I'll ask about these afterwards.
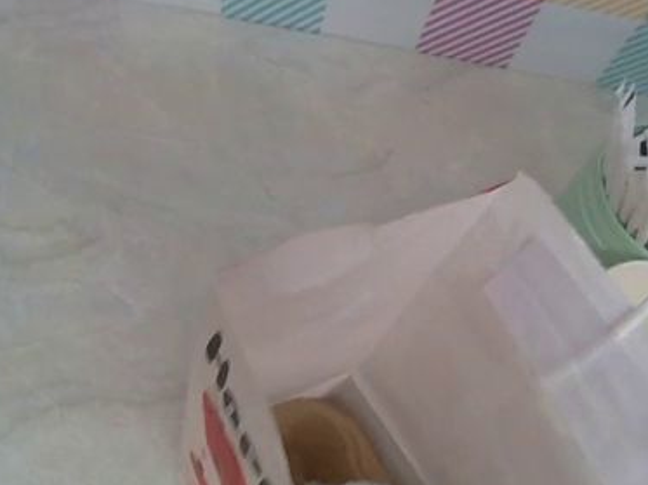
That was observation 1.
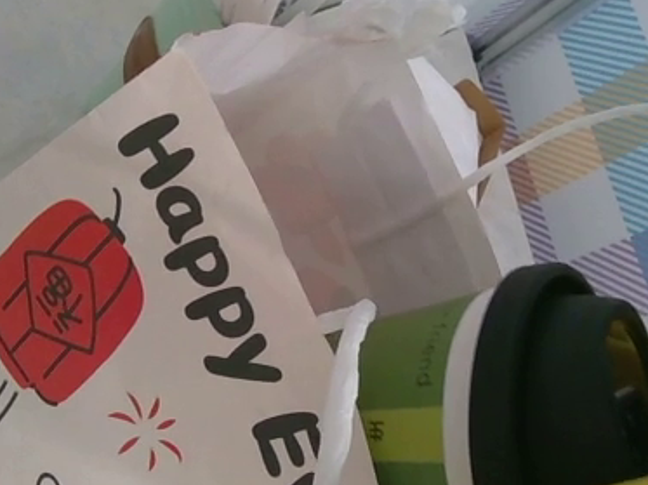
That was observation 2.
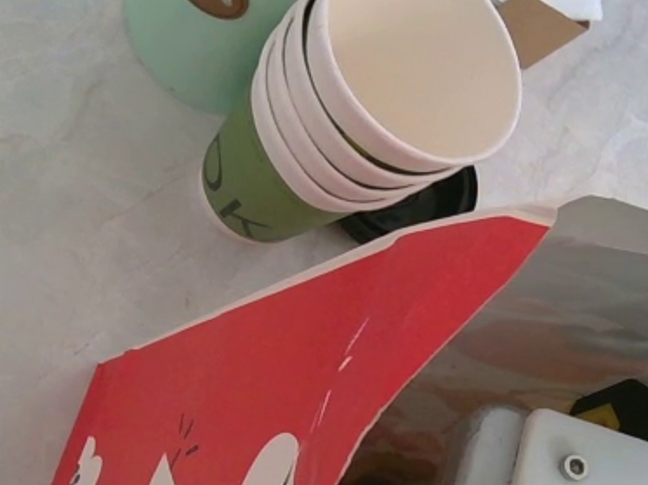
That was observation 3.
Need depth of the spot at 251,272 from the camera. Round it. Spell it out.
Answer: thirty-six centimetres
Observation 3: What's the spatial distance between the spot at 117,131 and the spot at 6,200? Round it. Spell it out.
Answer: seven centimetres
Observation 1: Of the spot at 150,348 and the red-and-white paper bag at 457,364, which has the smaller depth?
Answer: the red-and-white paper bag at 457,364
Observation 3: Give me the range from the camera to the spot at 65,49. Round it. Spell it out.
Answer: thirty-four centimetres
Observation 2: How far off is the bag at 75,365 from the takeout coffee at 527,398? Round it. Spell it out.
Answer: twelve centimetres
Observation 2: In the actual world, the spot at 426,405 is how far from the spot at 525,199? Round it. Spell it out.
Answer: seventy-five centimetres
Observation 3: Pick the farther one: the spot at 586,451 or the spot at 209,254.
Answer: the spot at 209,254
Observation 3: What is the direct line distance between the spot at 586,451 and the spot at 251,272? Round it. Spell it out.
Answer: twenty-four centimetres
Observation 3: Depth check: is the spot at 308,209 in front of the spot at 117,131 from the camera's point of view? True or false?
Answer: true
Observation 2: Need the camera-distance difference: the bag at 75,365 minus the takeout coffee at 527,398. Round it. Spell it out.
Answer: four centimetres
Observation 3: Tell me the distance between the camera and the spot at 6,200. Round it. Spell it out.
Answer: thirty-one centimetres
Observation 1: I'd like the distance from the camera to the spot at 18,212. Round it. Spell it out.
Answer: forty-seven centimetres
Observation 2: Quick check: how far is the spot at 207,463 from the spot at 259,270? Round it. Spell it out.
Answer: five centimetres
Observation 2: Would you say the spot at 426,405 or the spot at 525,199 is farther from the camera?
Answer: the spot at 525,199
